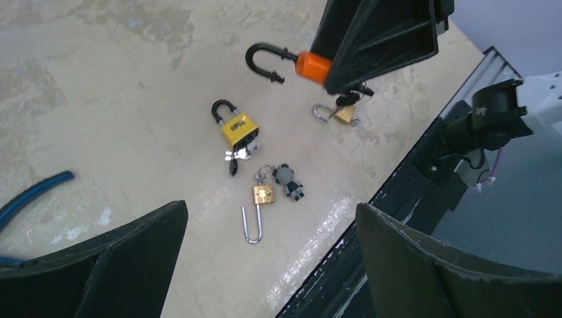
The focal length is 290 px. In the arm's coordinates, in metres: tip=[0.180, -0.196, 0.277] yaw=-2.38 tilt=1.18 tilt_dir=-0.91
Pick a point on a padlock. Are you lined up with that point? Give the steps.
Padlock: pixel (240, 129)
Where the gripper would land, going straight down: (229, 238)
Gap right in the picture: about 0.004 m
Gap up in the picture: about 0.150 m
Picture right, in the arm's axes = (cos(yaw), sin(yaw)) = (cos(-2.38), sin(-2.38)) = (-0.724, -0.690)
Picture up, in the arm's axes = (-sin(yaw), cos(yaw)) = (0.690, -0.724)
Move = gap right * picture right + gap up * picture up = 0.004 * (-0.724, -0.690) + 0.150 * (0.690, -0.724) = (0.101, -0.111) m
New position = tip + move = (0.180, -0.196) + (0.101, -0.111) = (0.281, -0.307) m
Length of the move = sqrt(0.101^2 + (-0.111)^2) = 0.150 m
Lined up (within 0.02 m)? 0.150 >= 0.02, so no
